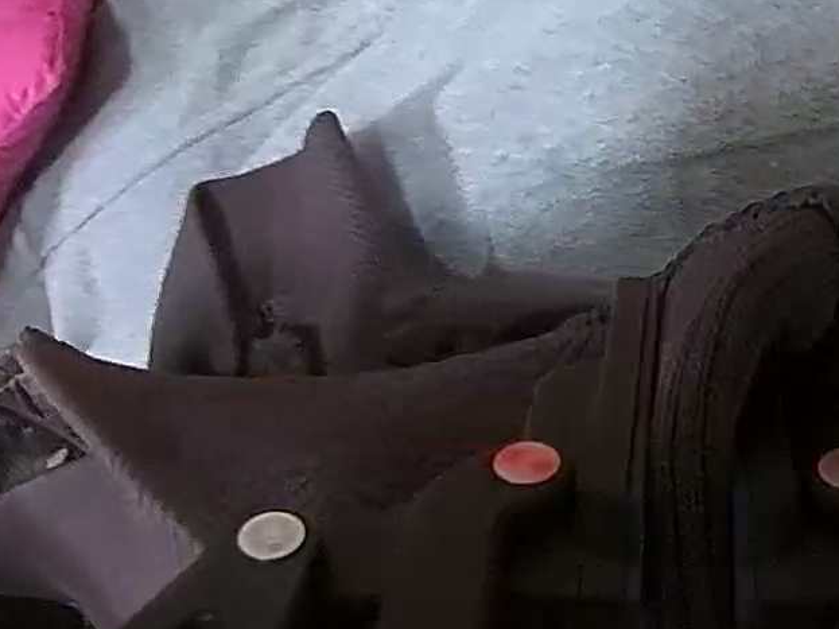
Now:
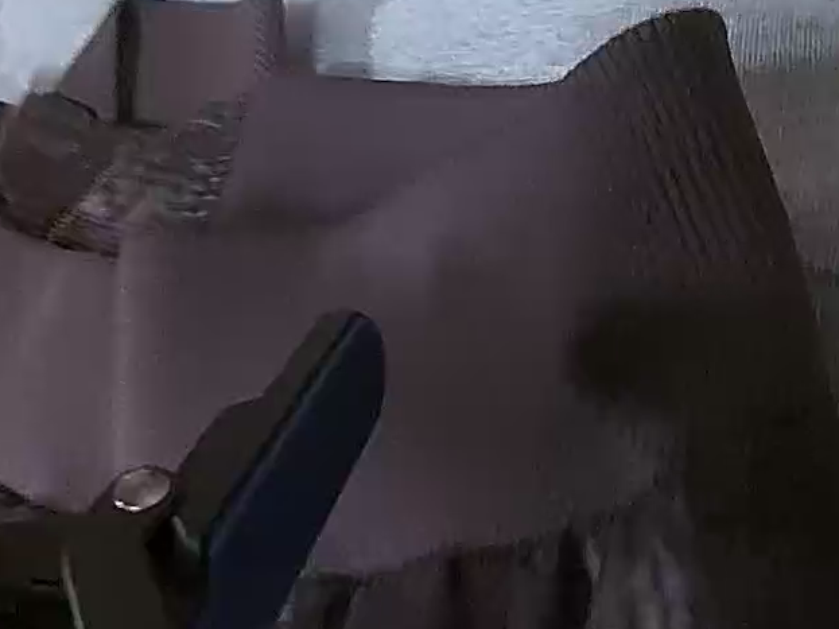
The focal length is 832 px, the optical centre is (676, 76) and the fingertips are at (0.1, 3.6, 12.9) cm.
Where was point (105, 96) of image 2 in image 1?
[212, 281]
